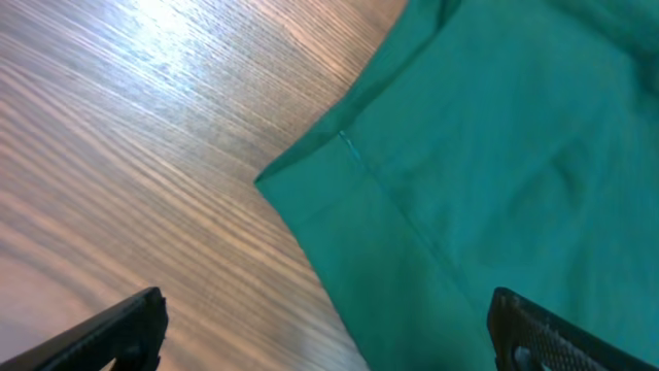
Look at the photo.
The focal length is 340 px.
**Question:** Suppose you drive the end effector forward by 27 cm. Would you still come up short of the green cloth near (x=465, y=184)?
(1) No
(2) Yes
**Answer:** (1)

**Question:** How should I move, left or right, to get my gripper in line with the green cloth?
(1) right
(2) left
**Answer:** (1)

